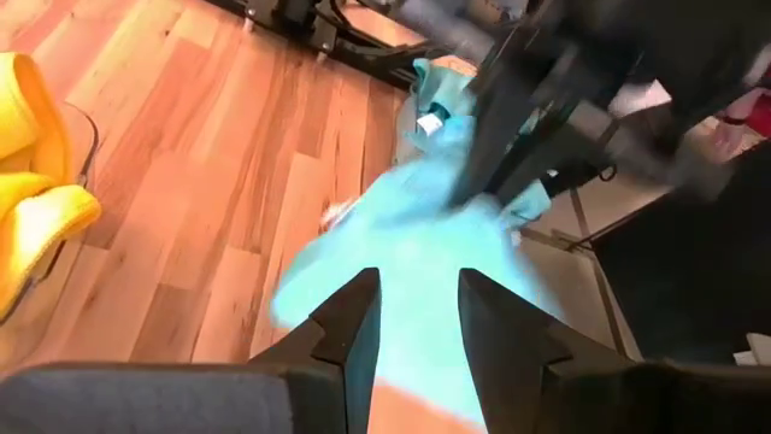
In image terms, is the yellow towel located at (x=49, y=209) left of the end effector? (yes/no) yes
how far do I still have to push forward to be even with the yellow towel located at (x=49, y=209)
(in cm) 10.3
